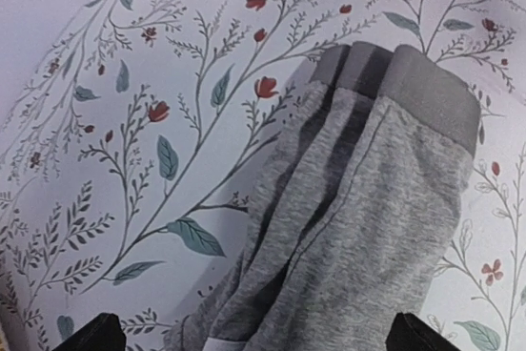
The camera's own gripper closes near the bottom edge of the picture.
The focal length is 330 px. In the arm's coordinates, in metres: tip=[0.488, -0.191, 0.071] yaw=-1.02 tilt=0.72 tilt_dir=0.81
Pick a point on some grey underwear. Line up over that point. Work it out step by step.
Grey underwear: at (353, 234)
Going straight down, the gripper lands at: (279, 311)
Gap right in the picture ≈ 0.034 m
Gap up in the picture ≈ 0.034 m
Picture right, in the arm's axes = (cos(yaw), sin(yaw)) = (cos(-1.02), sin(-1.02)) = (0.523, -0.852)
Picture up, in the arm's axes = (-sin(yaw), cos(yaw)) = (0.852, 0.523)
Move = gap right × picture right + gap up × picture up = 0.034 × (0.523, -0.852) + 0.034 × (0.852, 0.523) = (0.047, -0.011) m
Goal = tip + move = (0.488, -0.191) + (0.047, -0.011) = (0.535, -0.202) m
Length of the move = √(0.047² + (-0.011)²) = 0.048 m
Lined up to begin with (within 0.02 m)? 0.048 ≥ 0.02, so no
